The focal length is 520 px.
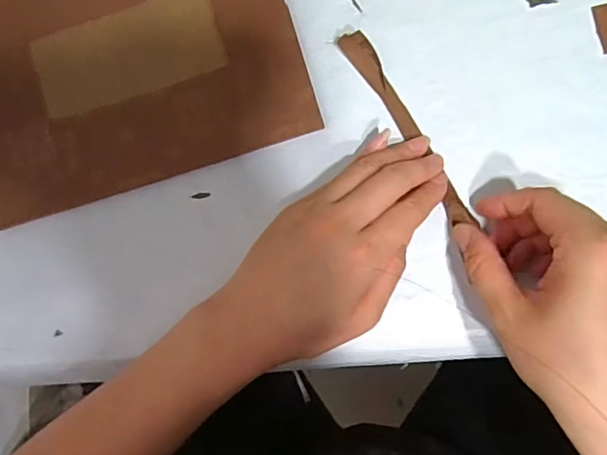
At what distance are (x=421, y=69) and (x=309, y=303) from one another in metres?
0.166

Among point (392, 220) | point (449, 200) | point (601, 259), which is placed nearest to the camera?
point (601, 259)

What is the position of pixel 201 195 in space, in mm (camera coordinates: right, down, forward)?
(-68, -22, 338)

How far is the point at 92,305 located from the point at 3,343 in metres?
0.069

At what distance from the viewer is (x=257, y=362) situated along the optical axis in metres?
0.288

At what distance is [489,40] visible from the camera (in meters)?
0.334

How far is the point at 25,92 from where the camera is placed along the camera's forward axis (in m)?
0.345

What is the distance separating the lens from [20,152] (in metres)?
0.344

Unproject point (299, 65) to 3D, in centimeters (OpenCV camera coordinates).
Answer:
(-0.4, -10.6, 34.1)

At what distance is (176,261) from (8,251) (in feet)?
0.390

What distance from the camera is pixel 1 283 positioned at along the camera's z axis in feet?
1.127

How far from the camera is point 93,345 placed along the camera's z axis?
0.338 metres

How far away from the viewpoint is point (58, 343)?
34.2cm

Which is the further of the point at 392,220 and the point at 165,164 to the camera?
the point at 165,164

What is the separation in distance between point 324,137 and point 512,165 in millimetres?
117

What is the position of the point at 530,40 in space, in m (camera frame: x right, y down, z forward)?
(0.140, -0.117, 0.334)

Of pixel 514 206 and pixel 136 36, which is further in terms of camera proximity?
pixel 136 36

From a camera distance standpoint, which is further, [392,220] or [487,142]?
[487,142]

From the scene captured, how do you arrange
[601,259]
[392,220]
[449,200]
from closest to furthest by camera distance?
[601,259] → [392,220] → [449,200]

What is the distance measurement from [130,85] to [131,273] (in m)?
0.127

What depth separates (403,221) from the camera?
289mm

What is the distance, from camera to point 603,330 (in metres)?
0.244

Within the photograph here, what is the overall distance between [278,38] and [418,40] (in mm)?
90
